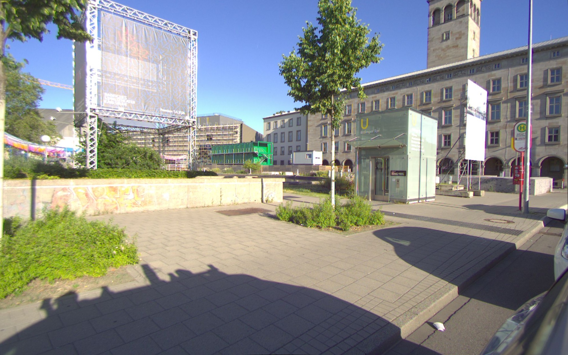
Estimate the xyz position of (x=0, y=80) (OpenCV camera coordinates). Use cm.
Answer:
(-361, -116, 379)

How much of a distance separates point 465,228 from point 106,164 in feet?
51.9

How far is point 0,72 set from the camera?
12.5 feet

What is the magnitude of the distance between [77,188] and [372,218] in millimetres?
7759

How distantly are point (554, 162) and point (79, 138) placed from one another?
199 feet

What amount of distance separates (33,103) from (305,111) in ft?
236

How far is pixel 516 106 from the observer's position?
45709 mm

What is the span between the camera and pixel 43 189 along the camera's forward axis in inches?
277

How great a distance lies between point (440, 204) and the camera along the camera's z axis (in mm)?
13012

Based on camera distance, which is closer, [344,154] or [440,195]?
[440,195]

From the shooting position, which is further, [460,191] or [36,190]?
[460,191]

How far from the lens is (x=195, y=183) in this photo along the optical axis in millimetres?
9633

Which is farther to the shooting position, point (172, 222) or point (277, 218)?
point (277, 218)

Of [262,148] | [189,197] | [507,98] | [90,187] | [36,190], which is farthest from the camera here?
[262,148]

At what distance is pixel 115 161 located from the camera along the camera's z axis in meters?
14.4

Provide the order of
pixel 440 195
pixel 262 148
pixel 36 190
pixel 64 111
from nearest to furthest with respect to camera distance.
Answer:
pixel 36 190 < pixel 64 111 < pixel 440 195 < pixel 262 148

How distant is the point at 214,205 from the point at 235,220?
113 inches

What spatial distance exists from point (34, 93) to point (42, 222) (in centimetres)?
7336

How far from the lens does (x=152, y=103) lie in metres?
15.0

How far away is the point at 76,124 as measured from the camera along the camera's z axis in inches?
666

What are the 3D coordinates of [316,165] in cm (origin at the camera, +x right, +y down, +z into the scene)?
(748, -166, 5977)

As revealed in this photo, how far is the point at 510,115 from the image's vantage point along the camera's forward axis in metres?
46.2

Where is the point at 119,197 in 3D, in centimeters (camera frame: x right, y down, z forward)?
(-447, 63, 814)
